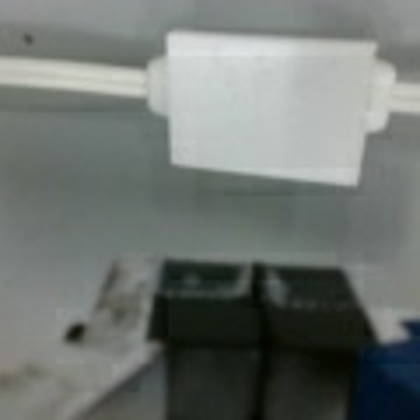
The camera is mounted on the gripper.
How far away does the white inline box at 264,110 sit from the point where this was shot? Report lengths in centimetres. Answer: 11.5 cm
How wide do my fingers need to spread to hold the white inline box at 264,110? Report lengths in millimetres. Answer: 30 mm
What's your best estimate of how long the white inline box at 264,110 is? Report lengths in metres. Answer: 0.058 m
